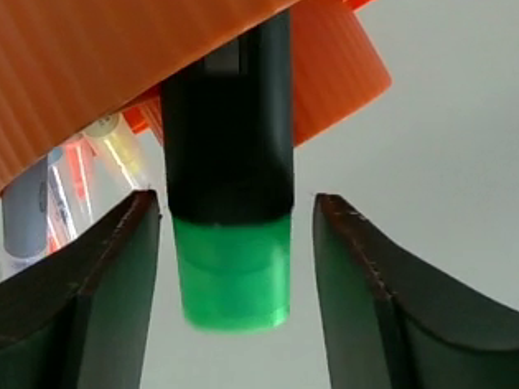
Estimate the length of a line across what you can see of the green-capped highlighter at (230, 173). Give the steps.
Actual span ≈ 2.7 cm
Edges: (167, 175), (292, 172)
Span in pixels = √((292 − 167)² + (175 − 172)²) = 125 px
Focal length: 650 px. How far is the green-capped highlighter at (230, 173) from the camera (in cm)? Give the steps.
Depth = focal length × actual span ÷ span in pixels = 650 × 2.7 ÷ 125 = 14.0 cm
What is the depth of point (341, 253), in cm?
10.1
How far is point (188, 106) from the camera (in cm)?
13.2
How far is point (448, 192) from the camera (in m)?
0.50
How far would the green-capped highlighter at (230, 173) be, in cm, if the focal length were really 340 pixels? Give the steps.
Depth = focal length × actual span ÷ span in pixels = 340 × 2.7 ÷ 125 = 7.3 cm
